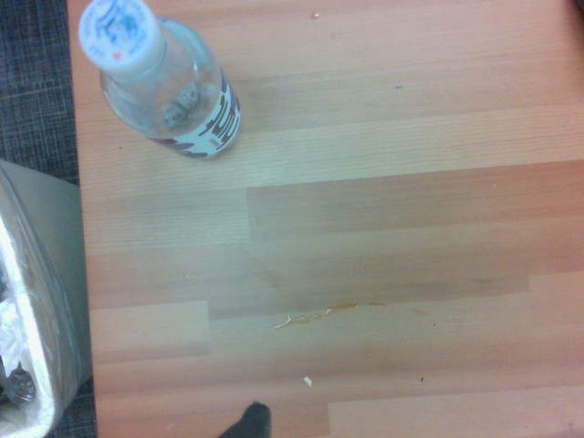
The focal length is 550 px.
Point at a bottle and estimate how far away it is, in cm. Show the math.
Pixel: (169, 82)
Endpoints: (109, 105), (207, 45)
Apparent size = √((207 − 109)² + (105 − 45)²) = 115 px
True size ≈ 6.4 cm
Depth = focal length × true size ÷ apparent size = 550 × 6.4 ÷ 115 = 30.6 cm
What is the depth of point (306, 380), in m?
0.437
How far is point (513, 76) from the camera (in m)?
0.443
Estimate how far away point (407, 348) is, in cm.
43.6
